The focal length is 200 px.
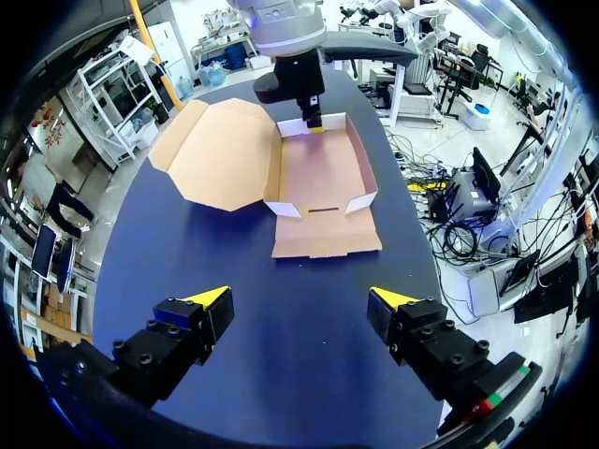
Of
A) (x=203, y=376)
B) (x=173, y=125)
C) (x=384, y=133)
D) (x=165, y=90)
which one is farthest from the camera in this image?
(x=165, y=90)

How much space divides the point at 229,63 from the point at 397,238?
479.7 cm

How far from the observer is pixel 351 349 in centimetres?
18.7

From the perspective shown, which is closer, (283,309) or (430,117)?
(283,309)

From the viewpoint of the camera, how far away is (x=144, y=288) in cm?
25.4

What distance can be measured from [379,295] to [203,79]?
14.596 ft

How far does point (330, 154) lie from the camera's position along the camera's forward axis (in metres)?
0.335

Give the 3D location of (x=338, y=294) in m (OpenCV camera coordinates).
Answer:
(0.044, 0.090, 0.223)

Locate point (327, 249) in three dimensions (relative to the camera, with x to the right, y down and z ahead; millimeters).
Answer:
(33, 38, 251)

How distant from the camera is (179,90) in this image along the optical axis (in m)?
2.787

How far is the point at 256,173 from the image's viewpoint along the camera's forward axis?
268mm

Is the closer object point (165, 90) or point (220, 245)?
point (220, 245)

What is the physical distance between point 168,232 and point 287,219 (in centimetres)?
22.6

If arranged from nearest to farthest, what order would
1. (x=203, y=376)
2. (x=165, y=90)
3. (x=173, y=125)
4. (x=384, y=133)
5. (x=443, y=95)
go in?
1. (x=203, y=376)
2. (x=173, y=125)
3. (x=384, y=133)
4. (x=443, y=95)
5. (x=165, y=90)

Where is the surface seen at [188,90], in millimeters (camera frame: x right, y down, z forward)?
(-2296, -2636, 2902)

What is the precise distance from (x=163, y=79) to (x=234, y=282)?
111.3cm

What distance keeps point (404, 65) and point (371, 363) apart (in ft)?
5.303

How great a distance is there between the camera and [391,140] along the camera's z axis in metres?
1.420

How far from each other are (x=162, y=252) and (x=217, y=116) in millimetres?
251

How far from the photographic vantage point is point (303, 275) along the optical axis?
9.47 inches

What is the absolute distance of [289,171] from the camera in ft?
1.075

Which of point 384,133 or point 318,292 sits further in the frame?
point 384,133

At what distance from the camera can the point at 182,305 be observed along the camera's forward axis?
7.1 cm
